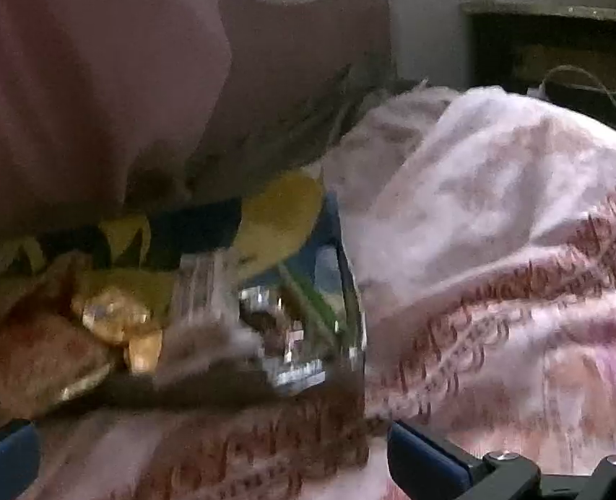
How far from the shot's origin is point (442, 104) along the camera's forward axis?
22.85 inches

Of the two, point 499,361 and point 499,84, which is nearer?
point 499,361

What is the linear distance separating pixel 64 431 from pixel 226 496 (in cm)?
10.5

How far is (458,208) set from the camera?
1.455 feet

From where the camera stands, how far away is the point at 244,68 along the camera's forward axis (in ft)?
2.324

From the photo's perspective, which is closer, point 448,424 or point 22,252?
point 448,424

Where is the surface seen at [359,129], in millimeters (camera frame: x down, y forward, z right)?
(-140, 620, 62)

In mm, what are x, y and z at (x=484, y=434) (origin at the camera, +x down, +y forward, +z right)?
(107, 300, 110)

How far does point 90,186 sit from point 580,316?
18.39 inches

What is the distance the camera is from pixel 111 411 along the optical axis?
29.7 centimetres

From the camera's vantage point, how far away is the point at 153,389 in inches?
11.99

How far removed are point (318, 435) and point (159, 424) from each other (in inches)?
3.69

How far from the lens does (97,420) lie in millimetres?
287

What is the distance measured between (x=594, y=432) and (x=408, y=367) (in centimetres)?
13.3

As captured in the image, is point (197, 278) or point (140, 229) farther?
point (140, 229)

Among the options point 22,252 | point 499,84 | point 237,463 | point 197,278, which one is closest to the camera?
point 237,463

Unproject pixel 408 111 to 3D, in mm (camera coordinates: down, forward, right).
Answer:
(-159, 602, 118)

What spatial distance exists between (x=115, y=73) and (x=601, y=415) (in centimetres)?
47.8

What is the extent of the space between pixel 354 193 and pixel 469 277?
0.672 ft

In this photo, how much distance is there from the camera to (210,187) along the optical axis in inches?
25.00

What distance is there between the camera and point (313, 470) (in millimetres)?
282

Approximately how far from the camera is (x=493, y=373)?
315 millimetres

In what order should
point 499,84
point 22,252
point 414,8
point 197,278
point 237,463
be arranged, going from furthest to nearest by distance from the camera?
point 499,84 > point 414,8 > point 22,252 > point 197,278 > point 237,463
